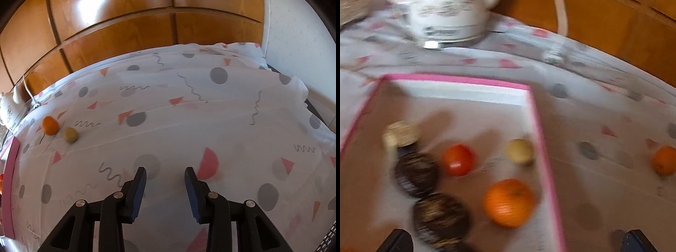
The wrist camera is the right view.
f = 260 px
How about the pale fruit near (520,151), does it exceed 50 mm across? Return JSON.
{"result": false}

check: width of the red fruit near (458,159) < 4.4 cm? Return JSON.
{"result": true}

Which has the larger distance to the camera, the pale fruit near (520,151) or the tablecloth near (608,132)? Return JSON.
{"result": "tablecloth"}

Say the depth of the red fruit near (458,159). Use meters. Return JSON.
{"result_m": 0.221}

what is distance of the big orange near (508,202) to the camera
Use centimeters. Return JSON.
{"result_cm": 18.9}

